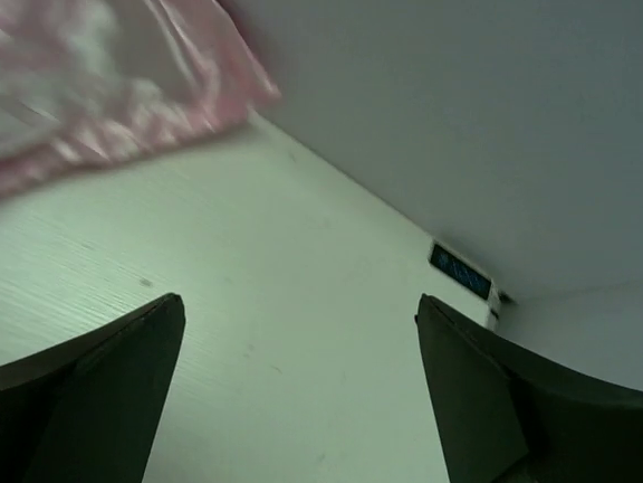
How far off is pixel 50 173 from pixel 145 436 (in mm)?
335

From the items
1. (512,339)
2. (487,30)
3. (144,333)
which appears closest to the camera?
(144,333)

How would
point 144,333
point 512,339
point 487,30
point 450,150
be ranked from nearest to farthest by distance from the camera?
1. point 144,333
2. point 487,30
3. point 450,150
4. point 512,339

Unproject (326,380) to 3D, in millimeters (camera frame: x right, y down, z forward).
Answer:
(5, 142, 442)

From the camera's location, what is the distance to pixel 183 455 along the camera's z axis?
0.362 m

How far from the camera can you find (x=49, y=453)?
0.074 metres

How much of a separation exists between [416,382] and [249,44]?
15.57 inches

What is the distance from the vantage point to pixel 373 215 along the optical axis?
1.727 feet

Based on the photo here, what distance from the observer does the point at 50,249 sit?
35.7 centimetres

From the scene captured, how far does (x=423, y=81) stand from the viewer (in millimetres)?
376

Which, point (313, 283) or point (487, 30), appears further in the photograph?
point (313, 283)

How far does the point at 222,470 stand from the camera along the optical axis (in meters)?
0.373

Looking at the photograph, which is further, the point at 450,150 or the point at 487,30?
the point at 450,150

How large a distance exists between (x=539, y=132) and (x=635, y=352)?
10.67 inches

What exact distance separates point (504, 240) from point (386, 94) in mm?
238

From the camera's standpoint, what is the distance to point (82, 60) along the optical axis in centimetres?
40.6

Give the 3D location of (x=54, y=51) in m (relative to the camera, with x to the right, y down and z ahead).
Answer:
(-0.243, -0.172, 0.398)

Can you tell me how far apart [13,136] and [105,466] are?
0.371 m

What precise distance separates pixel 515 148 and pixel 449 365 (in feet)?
1.112

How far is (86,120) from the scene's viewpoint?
397 millimetres

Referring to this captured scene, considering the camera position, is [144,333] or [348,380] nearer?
[144,333]

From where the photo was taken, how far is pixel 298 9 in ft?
1.185

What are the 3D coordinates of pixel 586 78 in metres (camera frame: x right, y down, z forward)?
(0.194, -0.119, 0.322)
